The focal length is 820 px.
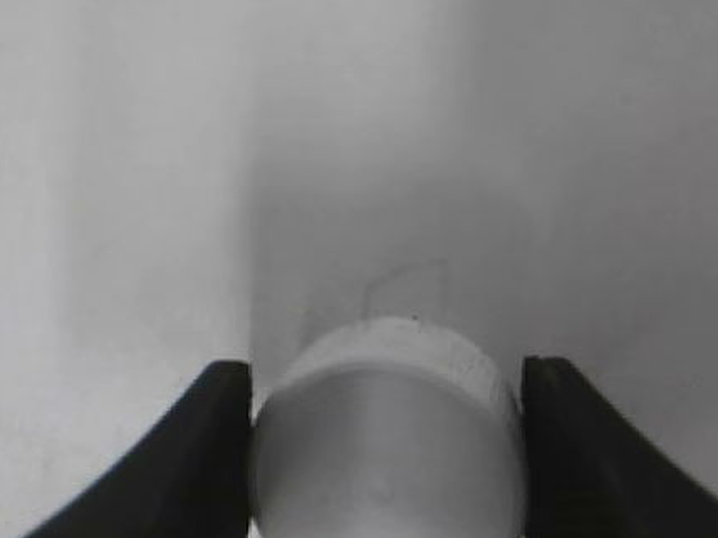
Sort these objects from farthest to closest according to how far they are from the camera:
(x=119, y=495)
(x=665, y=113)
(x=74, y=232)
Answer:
(x=74, y=232) > (x=665, y=113) > (x=119, y=495)

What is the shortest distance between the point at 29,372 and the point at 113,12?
0.07 meters

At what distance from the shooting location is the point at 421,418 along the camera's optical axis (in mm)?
105

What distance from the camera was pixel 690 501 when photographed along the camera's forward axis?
3.17 inches

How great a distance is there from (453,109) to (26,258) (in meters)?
0.08

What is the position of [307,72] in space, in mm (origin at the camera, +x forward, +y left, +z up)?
(138, 9, 33)

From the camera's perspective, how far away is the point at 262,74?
0.14 m

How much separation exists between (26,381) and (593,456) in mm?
117

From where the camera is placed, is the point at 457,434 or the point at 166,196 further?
the point at 166,196

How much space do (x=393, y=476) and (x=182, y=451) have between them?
2.9cm

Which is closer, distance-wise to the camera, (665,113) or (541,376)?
(541,376)

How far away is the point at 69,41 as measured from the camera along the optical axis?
0.472ft

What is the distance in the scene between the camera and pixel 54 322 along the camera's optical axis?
0.16 meters

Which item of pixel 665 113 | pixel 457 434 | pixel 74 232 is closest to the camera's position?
pixel 457 434

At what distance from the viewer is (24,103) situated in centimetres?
14.8

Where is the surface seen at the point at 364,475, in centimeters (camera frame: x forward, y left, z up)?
(10.7, -0.1, -2.7)

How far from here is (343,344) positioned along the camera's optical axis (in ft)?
0.37

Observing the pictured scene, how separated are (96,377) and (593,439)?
0.10 meters

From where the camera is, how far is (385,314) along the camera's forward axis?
5.72 inches

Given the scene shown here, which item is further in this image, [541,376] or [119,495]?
[541,376]

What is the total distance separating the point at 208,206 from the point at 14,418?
0.198 feet

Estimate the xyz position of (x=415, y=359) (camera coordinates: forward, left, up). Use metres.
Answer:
(0.108, -0.007, -0.012)

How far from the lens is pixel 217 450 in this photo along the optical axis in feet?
0.32
